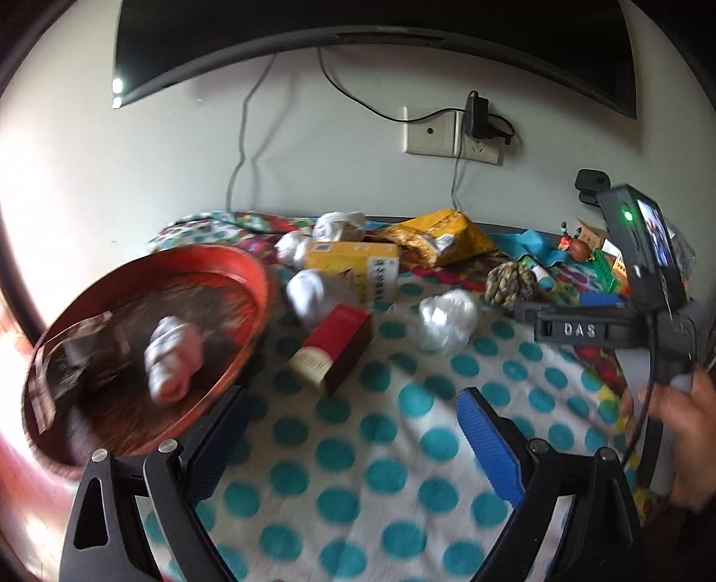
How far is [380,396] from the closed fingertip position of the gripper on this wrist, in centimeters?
6.8

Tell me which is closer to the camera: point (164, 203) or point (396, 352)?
point (396, 352)

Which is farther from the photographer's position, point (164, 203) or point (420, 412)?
point (164, 203)

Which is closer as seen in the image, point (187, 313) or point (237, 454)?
point (237, 454)

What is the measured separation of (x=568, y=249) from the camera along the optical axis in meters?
0.370

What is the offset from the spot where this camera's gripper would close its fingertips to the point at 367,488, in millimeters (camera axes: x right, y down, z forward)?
(8, 70, 6)

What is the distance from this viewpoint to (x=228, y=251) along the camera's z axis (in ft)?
1.013

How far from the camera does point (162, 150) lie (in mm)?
400

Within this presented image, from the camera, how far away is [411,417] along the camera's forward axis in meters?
0.172

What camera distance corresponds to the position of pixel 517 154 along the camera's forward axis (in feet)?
1.262

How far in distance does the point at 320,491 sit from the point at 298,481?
0.015 meters

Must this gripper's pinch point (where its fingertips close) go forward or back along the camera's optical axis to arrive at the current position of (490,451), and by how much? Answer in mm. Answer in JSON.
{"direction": "back", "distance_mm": 54}

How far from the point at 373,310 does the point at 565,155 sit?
513mm

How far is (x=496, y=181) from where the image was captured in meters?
0.426

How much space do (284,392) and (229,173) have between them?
1.475 feet

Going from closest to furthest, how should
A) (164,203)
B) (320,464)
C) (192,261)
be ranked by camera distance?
(320,464) → (192,261) → (164,203)

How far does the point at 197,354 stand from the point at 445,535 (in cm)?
21.5

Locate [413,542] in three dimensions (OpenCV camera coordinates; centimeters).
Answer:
(3.2, 12.7, 10.7)

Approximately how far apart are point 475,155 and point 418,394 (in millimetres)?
429

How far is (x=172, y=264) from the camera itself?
0.327 meters

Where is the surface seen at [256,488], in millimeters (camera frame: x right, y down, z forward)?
(-59, 108, 133)

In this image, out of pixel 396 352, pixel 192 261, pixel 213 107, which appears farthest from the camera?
pixel 213 107

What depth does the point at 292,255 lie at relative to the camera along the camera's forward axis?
31.6 centimetres

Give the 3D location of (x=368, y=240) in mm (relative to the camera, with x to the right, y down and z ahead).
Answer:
(20, -100, 395)

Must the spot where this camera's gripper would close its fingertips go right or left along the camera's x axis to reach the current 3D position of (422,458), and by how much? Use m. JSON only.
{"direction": "right", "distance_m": 0.043}

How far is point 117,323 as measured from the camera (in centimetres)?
25.2

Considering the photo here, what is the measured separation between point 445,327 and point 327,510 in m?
0.154
